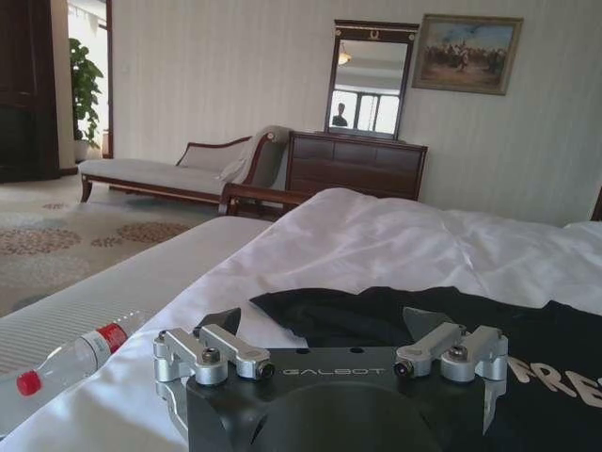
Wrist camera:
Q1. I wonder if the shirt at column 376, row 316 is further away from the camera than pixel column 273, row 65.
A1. no

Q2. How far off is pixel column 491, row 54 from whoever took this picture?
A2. Around 3.18 m.

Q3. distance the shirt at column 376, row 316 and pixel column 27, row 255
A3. It comes to 2.38 m.

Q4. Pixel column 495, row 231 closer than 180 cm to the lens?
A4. yes

